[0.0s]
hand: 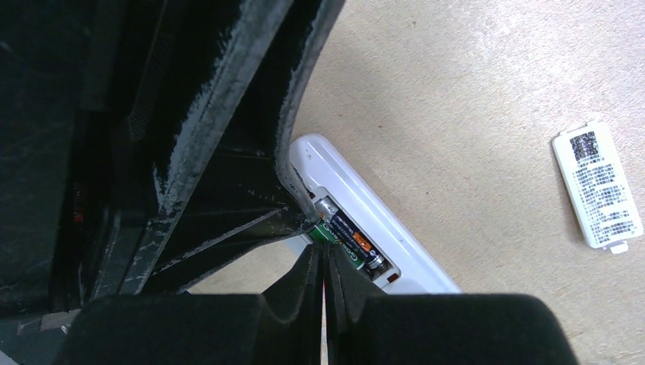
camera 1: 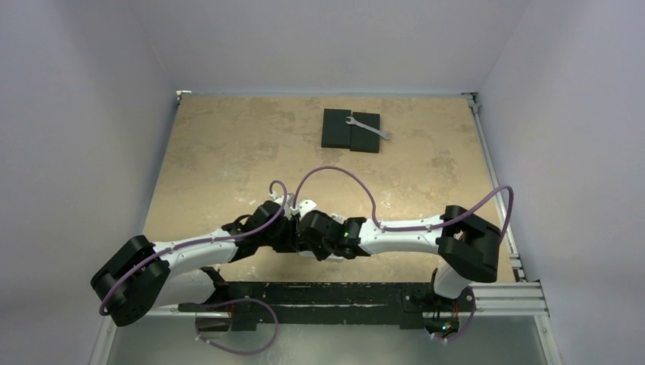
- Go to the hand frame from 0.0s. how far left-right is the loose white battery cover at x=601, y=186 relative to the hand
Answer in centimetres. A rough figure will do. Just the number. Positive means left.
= -13
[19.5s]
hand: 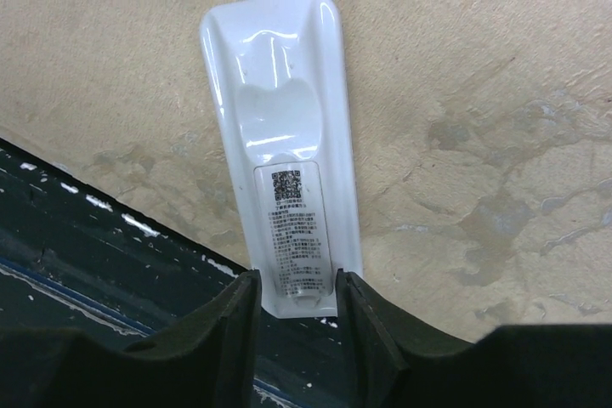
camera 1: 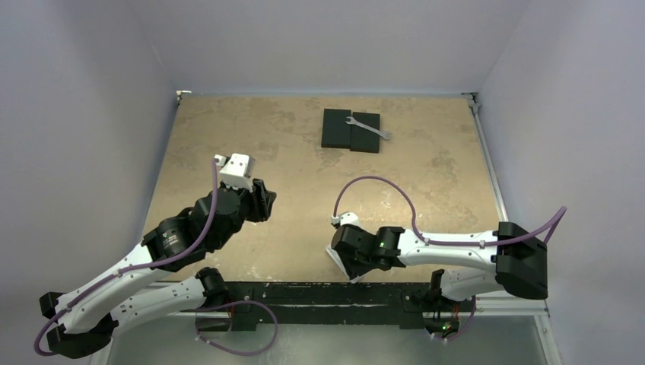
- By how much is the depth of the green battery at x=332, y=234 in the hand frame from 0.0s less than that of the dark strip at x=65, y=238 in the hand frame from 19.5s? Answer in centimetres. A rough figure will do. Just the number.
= 3
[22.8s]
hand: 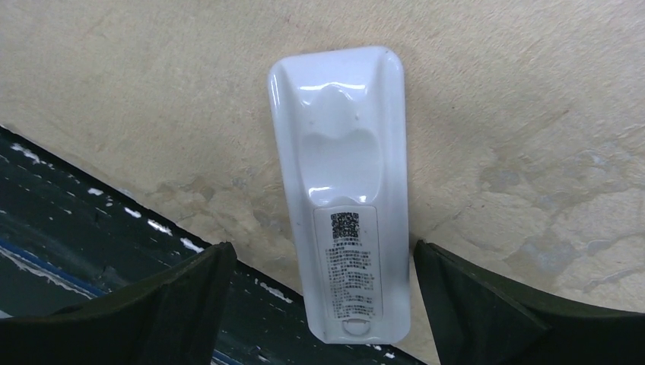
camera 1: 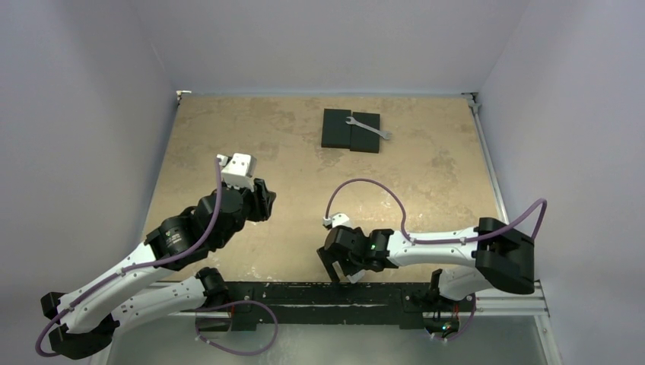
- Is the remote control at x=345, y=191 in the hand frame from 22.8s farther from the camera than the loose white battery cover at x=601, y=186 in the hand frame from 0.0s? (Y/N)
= N
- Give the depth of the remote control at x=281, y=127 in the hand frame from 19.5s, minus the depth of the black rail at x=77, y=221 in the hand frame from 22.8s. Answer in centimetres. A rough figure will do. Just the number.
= -3
